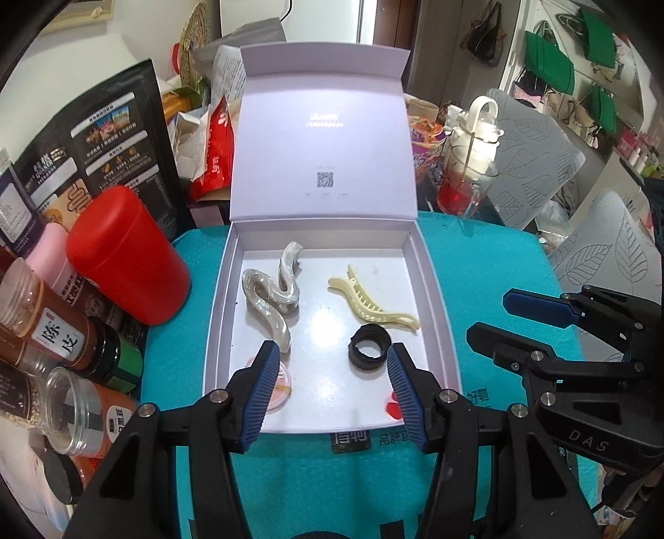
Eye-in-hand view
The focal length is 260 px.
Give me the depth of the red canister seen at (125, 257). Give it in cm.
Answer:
18.2 cm
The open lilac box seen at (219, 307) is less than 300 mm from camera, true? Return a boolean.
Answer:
true
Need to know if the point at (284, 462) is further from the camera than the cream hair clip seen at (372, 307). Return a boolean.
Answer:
false
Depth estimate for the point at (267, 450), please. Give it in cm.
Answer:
20.3 cm
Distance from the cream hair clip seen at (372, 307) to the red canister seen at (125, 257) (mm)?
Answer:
261 mm
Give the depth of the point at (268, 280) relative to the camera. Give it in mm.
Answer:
261 mm
